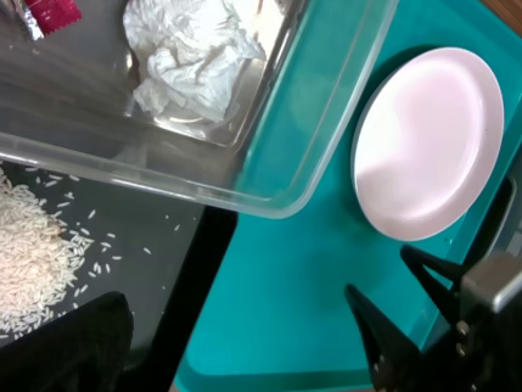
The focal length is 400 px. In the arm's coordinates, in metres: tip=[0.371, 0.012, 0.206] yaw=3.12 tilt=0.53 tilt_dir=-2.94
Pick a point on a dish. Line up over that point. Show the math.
Dish: pixel (426, 143)
Where the gripper would land: (168, 132)
Error right in the picture ≈ 0.238 m
Error up in the picture ≈ -0.038 m
Picture right, in the arm's axes = (cos(yaw), sin(yaw)) = (cos(3.12), sin(3.12)) = (-1.000, 0.022)
Picture up, in the arm's axes = (-sin(yaw), cos(yaw)) = (-0.022, -1.000)
Move = error right · picture right + error up · picture up = 0.238 · (-1.000, 0.022) + (-0.038) · (-0.022, -1.000) = (-0.237, 0.043) m
Goal = tip + move = (0.371, 0.012) + (-0.237, 0.043) = (0.134, 0.055) m
Distance to move = √((-0.237)² + 0.043²) = 0.241 m
Lined up already (within 0.02 m)? 0.241 ≥ 0.02, so no
